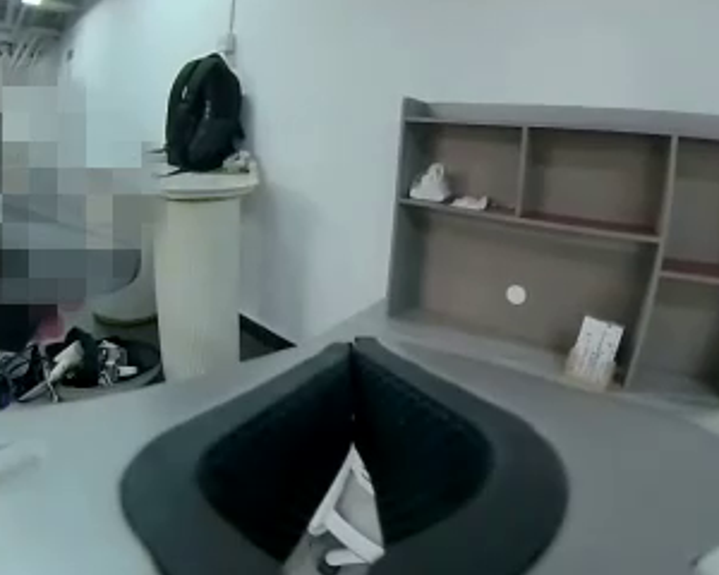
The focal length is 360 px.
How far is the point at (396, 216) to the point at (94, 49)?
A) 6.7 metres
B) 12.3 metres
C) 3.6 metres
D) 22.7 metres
C)
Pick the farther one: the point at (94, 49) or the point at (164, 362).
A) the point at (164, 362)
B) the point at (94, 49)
B)
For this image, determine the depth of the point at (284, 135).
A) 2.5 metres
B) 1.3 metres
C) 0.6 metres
B)
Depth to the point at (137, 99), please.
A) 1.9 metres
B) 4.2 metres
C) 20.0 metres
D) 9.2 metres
A)
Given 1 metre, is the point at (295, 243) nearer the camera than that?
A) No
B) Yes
A)
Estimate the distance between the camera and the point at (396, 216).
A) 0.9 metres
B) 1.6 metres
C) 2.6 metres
A)
